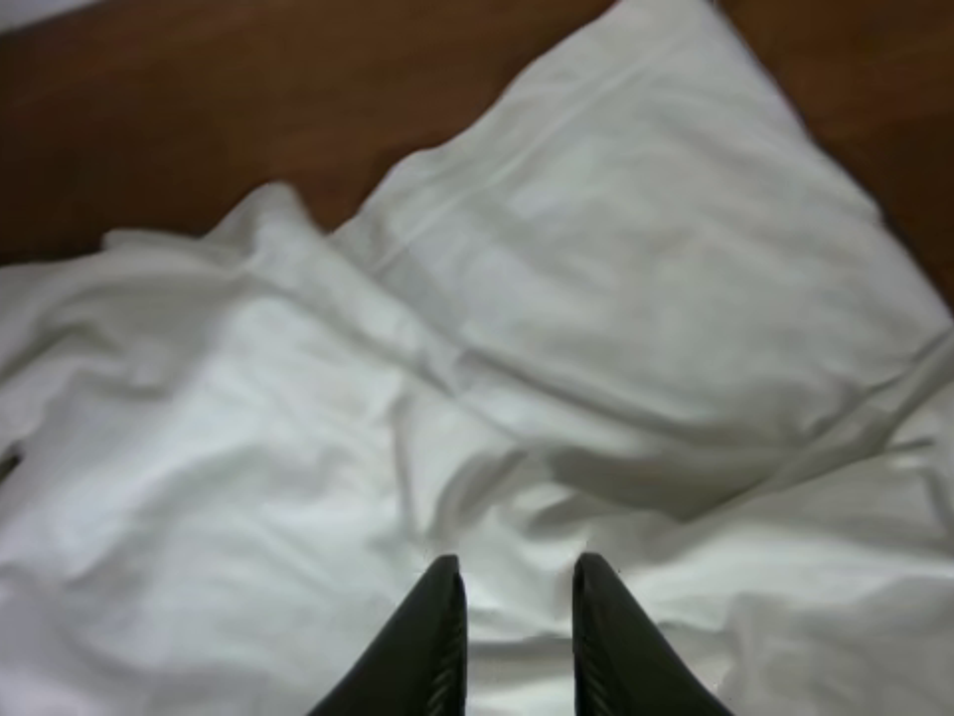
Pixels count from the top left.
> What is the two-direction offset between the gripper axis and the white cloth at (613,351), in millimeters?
35 right, then 34 down
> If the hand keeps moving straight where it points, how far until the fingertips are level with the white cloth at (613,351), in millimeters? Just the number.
153
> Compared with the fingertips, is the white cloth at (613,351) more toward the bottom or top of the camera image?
top
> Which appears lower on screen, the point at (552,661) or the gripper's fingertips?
the point at (552,661)
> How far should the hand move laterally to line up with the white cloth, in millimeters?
35 right
